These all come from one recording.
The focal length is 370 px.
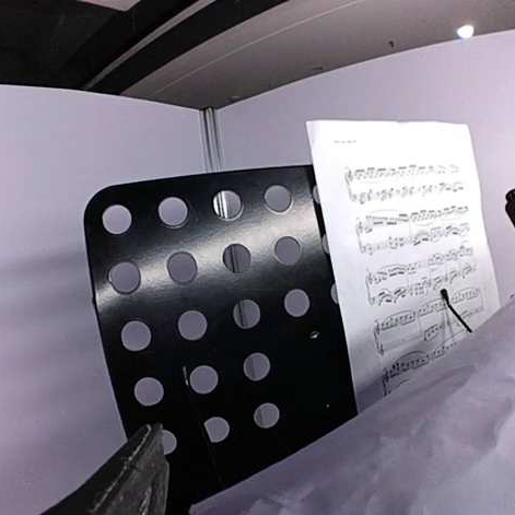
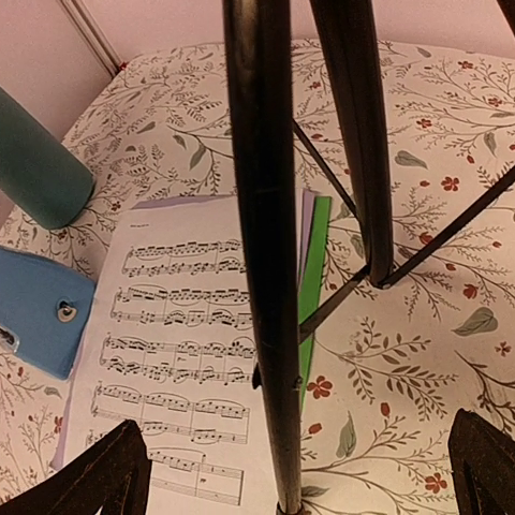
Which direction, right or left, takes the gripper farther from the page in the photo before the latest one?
Left.

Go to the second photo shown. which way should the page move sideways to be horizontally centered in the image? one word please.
Right.

